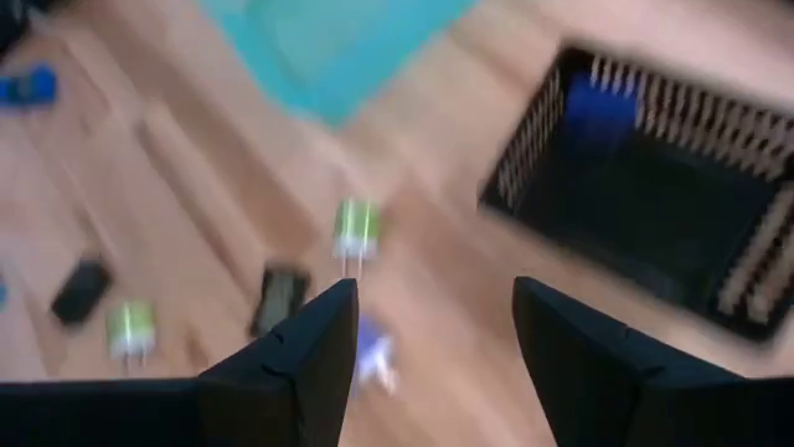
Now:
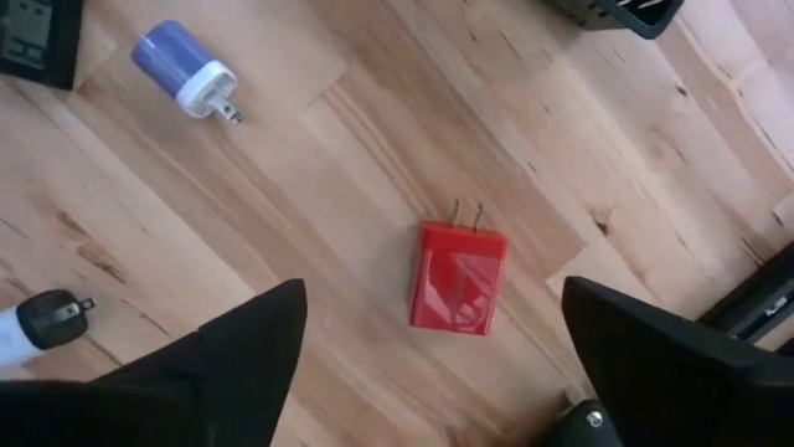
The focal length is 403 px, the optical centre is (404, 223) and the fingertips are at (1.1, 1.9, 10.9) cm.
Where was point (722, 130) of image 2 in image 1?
out of view
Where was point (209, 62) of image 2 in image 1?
[380, 336]
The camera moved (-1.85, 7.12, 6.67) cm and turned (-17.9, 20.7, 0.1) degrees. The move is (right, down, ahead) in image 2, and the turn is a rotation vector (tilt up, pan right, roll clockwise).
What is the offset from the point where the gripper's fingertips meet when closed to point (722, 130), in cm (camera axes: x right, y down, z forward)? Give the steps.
Same point in image 1: out of view, so can't triangulate
Estimated depth ≈ 23.6 cm
Right of the camera ≈ 18.9 cm
Down from the camera ≈ -5.5 cm
From the fingertips = (right, down, depth) - fingertips = (18.9, -5.5, 23.6) - (1.1, 1.9, 10.9) = (17.8, -7.4, 12.7) cm
If I closed now, would that point be between the fingertips? no
